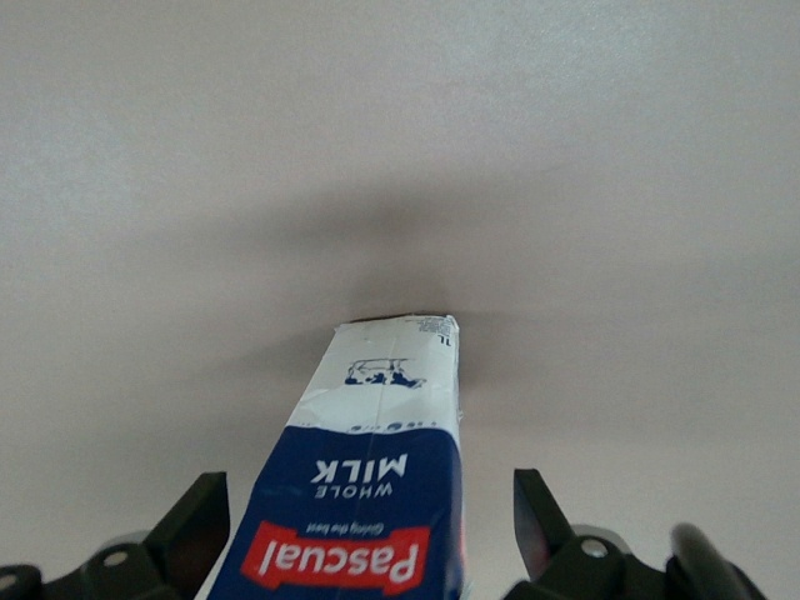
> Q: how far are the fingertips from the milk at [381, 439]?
1.3 centimeters
